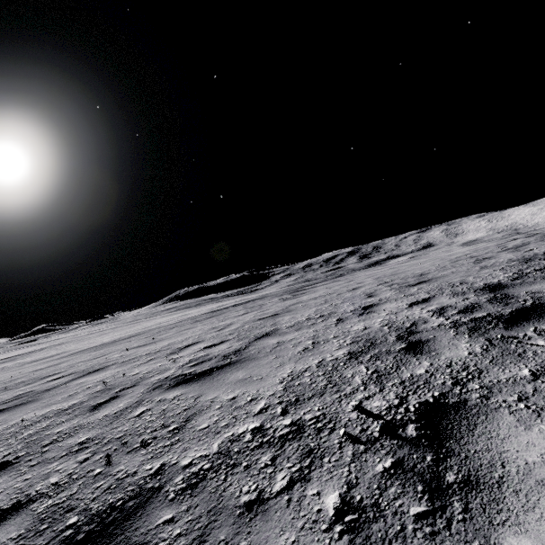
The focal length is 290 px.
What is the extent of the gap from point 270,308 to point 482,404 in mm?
8777

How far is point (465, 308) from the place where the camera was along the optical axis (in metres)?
4.03

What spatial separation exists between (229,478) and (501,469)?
60.0 inches

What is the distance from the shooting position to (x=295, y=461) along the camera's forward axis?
1.84 meters

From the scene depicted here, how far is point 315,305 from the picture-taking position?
26.4 ft

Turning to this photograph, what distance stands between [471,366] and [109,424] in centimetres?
374

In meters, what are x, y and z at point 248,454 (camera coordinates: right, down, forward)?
(-0.17, 1.31, 2.04)

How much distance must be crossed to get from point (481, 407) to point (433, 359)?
0.87 metres

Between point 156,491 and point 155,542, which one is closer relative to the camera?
point 155,542

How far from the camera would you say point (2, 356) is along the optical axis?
29.6m

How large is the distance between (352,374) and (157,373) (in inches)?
136

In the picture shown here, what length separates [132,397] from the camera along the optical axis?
392 cm

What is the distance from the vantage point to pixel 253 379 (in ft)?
11.3

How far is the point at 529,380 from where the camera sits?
2.00 meters

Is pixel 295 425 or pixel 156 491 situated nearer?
pixel 156 491

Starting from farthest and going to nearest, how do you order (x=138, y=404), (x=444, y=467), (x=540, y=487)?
(x=138, y=404) → (x=444, y=467) → (x=540, y=487)

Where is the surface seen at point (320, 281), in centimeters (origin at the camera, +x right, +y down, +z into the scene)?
(362, 80, 2144)

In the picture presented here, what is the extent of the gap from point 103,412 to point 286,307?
635 centimetres

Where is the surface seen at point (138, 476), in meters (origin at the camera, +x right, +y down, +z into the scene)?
(-0.99, 1.52, 2.14)

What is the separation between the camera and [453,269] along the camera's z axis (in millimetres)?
8251

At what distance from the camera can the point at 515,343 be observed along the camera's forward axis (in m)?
2.59

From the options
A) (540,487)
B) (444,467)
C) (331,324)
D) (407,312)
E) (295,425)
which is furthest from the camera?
(331,324)

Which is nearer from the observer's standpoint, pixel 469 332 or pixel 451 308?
pixel 469 332
